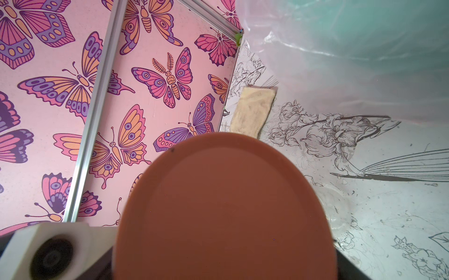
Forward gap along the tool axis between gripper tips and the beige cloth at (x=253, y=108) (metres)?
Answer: 0.387 m
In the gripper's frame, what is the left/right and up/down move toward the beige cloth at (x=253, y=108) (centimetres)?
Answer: 9.2 cm to the right, 4.7 cm down
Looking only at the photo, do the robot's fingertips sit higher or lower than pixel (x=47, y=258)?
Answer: higher
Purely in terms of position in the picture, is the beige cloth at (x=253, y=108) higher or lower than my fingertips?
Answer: higher
